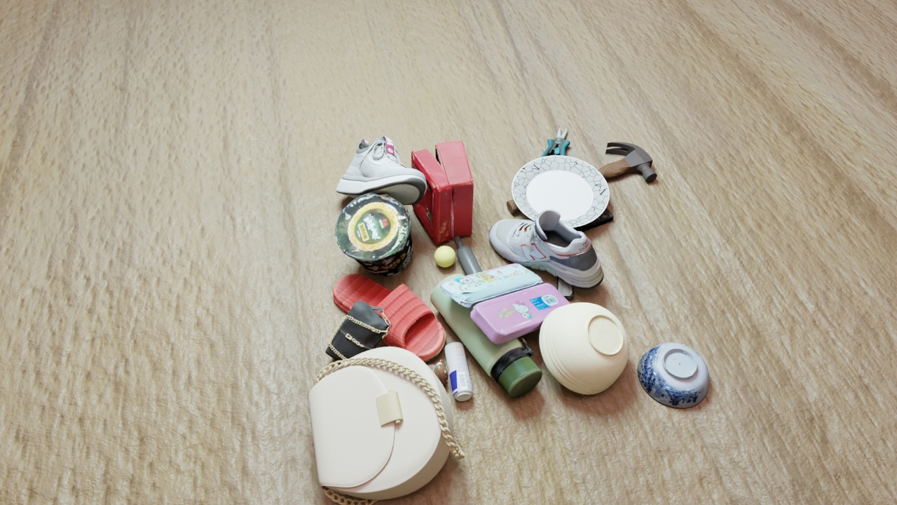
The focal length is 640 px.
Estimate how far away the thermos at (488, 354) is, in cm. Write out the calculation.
Edge pixels: (438, 285), (533, 388)
Actual span across the view ≈ 23.3 cm
Span in the image = √((533 - 438)² + (388 - 285)²) = 140 px
Depth = focal length × actual span / span in the image = 640 × 23.3 / 140 = 106.5 cm
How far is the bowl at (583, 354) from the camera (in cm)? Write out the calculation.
Edge pixels: (583, 302), (583, 395)
Actual span across the view ≈ 14.7 cm
Span in the image = 395 - 302 = 93 px
Depth = focal length × actual span / span in the image = 640 × 14.7 / 93 = 101.2 cm
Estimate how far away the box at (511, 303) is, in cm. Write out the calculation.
Edge pixels: (439, 288), (568, 303)
Actual span across the view ≈ 21.8 cm
Span in the image = √((568 - 439)² + (303 - 288)²) = 130 px
Depth = focal length × actual span / span in the image = 640 × 21.8 / 130 = 107.3 cm
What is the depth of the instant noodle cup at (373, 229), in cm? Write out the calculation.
Edge pixels: (373, 193), (373, 274)
Actual span across the view ≈ 14.8 cm
Span in the image = 274 - 193 = 81 px
Depth = focal length × actual span / span in the image = 640 × 14.8 / 81 = 116.9 cm
